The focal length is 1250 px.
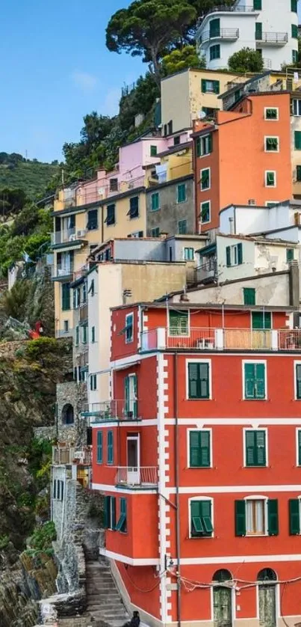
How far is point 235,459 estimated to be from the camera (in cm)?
4812

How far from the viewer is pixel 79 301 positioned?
66688mm

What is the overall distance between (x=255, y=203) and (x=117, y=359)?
21059 millimetres

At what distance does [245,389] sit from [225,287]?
29.3ft

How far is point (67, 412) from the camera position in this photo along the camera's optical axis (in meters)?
67.8

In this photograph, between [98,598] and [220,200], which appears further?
[220,200]

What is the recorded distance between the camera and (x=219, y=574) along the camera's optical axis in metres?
47.3

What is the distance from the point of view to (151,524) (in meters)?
47.2

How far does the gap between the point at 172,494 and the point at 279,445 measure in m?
4.80

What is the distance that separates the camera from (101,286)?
6091 centimetres

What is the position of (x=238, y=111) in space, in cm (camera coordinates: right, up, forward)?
(522, 1191, 7400)

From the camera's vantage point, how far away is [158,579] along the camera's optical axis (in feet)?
153

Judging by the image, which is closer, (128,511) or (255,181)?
(128,511)

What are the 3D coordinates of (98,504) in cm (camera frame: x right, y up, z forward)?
(-235, -869, 5694)

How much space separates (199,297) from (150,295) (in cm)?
580

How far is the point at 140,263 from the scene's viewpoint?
61625 millimetres

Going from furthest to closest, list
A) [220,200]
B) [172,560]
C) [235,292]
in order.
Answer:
[220,200] > [235,292] > [172,560]

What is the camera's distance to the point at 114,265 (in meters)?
60.8

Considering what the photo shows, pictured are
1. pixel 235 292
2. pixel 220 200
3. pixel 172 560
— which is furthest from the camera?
pixel 220 200

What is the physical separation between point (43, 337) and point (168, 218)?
10.3 metres

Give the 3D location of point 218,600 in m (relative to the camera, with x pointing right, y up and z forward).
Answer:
(2.56, -10.80, 47.16)

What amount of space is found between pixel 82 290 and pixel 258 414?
65.2ft
